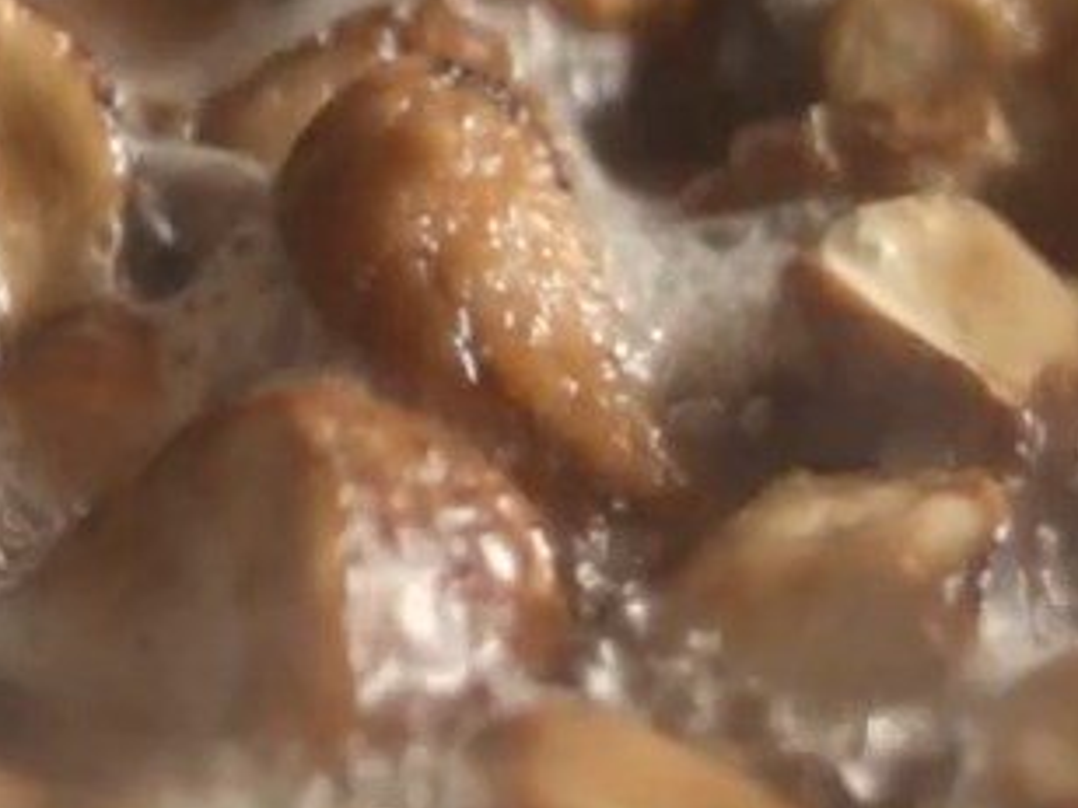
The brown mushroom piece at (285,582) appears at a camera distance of 0.46 metres.
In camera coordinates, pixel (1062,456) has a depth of 0.51 metres.
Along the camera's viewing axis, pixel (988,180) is 0.54 metres out.
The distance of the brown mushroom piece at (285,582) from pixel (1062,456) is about 0.07 metres.
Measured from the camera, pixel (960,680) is 0.48 metres away.
